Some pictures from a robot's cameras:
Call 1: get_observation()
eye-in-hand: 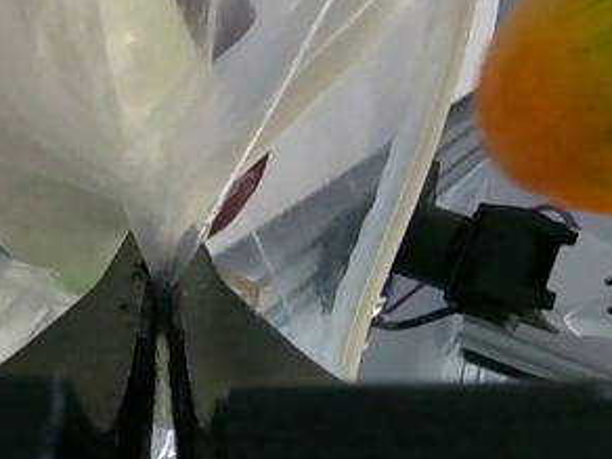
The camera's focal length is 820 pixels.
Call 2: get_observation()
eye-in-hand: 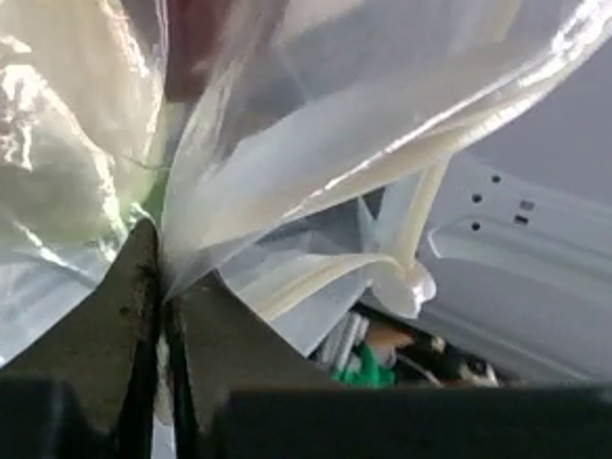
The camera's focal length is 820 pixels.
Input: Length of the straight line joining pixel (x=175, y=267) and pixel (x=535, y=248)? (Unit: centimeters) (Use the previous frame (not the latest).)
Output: roughly 54 cm
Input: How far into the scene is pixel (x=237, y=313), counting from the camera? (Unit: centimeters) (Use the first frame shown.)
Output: 10 cm or so.
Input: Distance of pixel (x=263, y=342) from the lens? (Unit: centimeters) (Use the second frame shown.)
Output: It's roughly 9 cm from the lens.
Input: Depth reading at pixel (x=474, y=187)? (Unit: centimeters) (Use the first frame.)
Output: 88 cm from the camera.
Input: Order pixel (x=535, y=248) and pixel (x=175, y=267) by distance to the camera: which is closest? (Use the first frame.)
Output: Going with pixel (x=175, y=267).
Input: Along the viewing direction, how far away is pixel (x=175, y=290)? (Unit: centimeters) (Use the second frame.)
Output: Roughly 11 cm from the viewpoint.
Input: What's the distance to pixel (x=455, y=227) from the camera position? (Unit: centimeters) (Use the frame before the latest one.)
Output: It's about 66 cm away.
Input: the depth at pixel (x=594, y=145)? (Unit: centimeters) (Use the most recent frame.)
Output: 82 cm or so.
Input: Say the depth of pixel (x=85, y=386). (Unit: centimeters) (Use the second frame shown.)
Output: Approximately 7 cm.
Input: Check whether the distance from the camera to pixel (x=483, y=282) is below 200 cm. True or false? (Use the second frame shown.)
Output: True
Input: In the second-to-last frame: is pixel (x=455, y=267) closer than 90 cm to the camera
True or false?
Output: True
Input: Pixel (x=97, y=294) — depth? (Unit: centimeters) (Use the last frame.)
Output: Around 10 cm.
